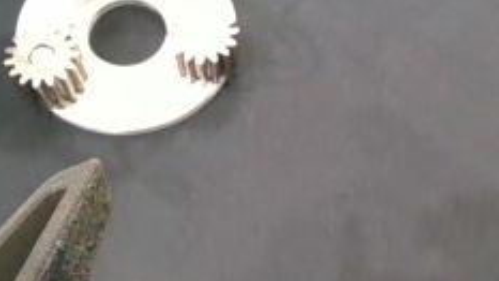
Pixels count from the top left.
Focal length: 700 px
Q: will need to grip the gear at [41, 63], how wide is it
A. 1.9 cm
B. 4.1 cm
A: B
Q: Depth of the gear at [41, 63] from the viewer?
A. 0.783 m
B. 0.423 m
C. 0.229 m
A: B
